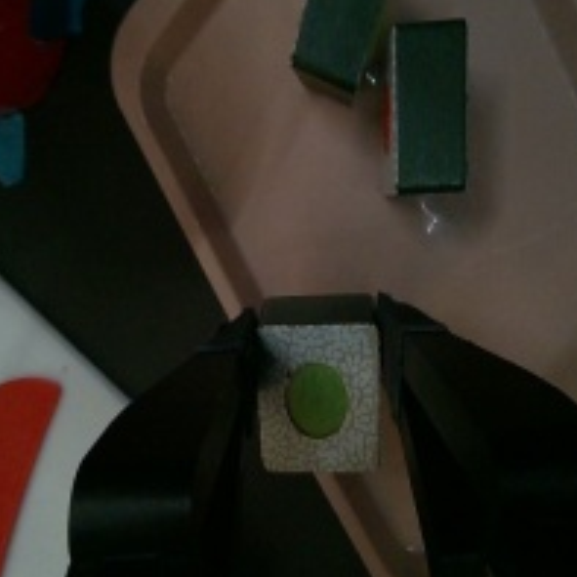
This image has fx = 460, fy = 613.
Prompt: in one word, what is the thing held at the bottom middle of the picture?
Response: block

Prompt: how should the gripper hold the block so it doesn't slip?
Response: squeeze it gently by opposite sides

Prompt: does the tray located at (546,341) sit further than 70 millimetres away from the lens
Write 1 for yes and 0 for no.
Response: 1

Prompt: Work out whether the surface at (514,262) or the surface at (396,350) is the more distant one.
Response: The surface at (514,262).

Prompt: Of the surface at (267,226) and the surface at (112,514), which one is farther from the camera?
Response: The surface at (267,226).

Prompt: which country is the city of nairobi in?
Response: kenya

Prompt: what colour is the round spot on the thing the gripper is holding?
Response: the round spot is green.

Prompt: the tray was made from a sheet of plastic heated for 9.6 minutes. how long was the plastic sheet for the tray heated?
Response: it was heated for 9.6 minutes.

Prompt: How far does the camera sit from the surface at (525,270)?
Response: 170 millimetres.

